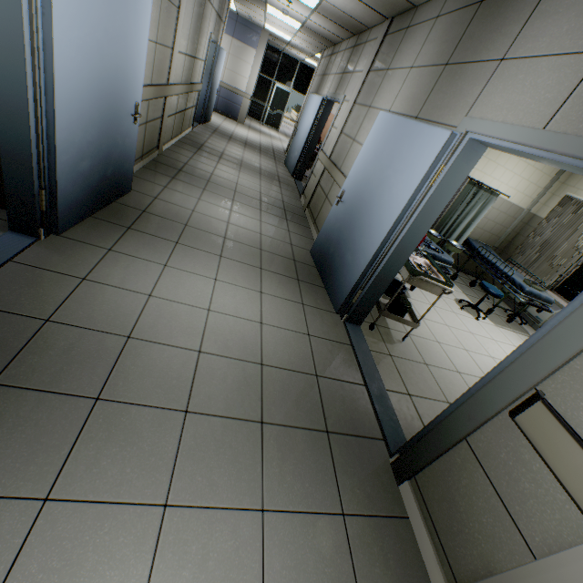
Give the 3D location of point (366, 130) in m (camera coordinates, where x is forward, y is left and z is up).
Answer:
(4.29, -1.10, 2.36)

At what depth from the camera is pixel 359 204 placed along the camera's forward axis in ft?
11.3

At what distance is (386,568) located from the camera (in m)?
1.58

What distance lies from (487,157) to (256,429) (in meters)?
6.83

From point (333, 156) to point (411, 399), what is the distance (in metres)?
4.43

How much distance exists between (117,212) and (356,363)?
3.09 metres

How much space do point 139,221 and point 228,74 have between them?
453 inches

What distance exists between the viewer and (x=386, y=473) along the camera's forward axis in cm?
204

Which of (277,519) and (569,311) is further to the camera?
(277,519)

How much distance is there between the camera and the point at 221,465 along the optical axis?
5.45ft

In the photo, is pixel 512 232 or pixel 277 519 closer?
pixel 277 519

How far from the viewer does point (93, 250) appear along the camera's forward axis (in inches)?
104

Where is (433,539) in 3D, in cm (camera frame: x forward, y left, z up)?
(169, -82, -144)

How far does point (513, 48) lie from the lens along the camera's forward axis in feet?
6.99

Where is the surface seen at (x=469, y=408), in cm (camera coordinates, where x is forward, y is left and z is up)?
(168, -102, -67)

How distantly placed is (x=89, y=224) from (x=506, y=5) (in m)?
4.11

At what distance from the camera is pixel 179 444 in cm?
167

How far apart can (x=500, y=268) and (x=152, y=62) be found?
21.3 ft

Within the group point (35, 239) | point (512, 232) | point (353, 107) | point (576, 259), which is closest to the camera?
point (35, 239)

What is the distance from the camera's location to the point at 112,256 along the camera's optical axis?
2.69 m

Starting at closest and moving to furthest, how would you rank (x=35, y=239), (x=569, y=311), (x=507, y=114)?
1. (x=569, y=311)
2. (x=507, y=114)
3. (x=35, y=239)

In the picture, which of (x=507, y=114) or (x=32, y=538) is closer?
(x=32, y=538)

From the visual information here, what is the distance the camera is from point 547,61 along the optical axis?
1848 millimetres
